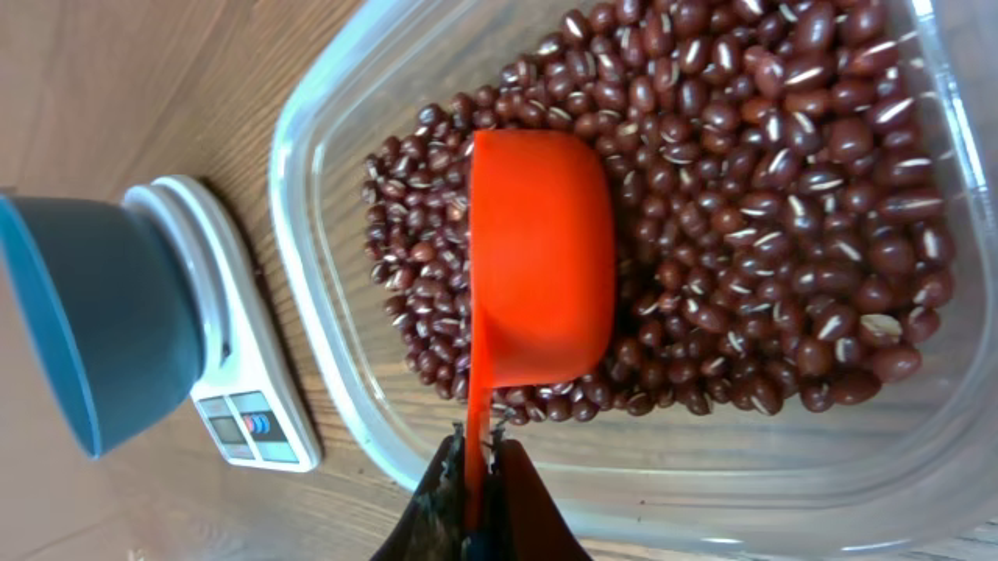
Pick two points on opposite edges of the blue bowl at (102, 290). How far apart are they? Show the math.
Real span ≈ 13.9 cm
Edges: (67, 200), (152, 424)
Apparent span = √((152 − 67)² + (424 − 200)²) = 240 px
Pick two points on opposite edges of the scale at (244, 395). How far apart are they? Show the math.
Real span ≈ 21.4 cm
Edges: (163, 177), (272, 468)
Apparent span = √((272 − 163)² + (468 − 177)²) = 311 px
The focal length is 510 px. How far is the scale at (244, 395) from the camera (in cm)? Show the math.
Distance = focal length × real span / apparent span = 510 × 21.4 / 311 = 35.1 cm
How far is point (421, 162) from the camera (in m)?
0.147
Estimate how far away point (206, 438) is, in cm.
49.6
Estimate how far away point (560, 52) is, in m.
0.118
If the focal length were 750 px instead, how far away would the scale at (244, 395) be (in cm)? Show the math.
Distance = focal length × real span / apparent span = 750 × 21.4 / 311 = 51.6 cm
